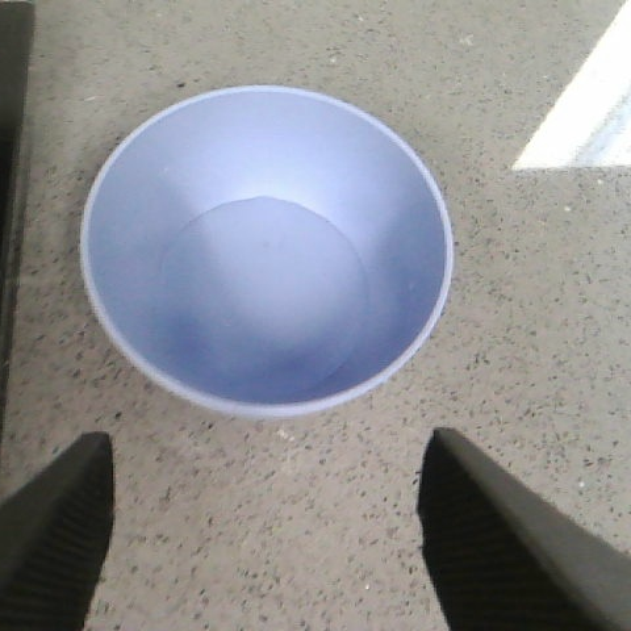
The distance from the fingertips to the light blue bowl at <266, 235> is 0.222 meters.
